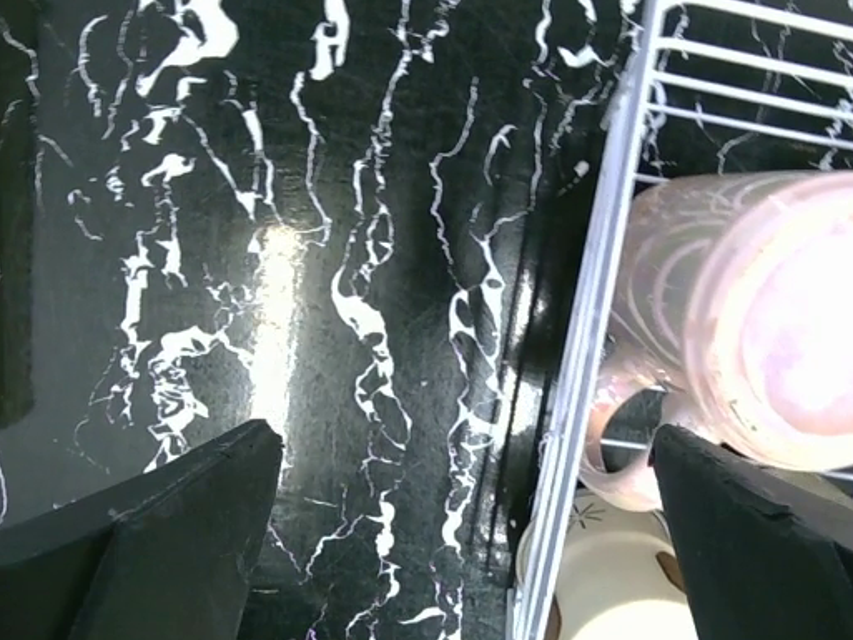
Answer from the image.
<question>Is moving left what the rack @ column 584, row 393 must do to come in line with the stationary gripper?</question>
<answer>yes</answer>
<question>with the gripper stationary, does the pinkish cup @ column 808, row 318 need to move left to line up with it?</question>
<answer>yes</answer>
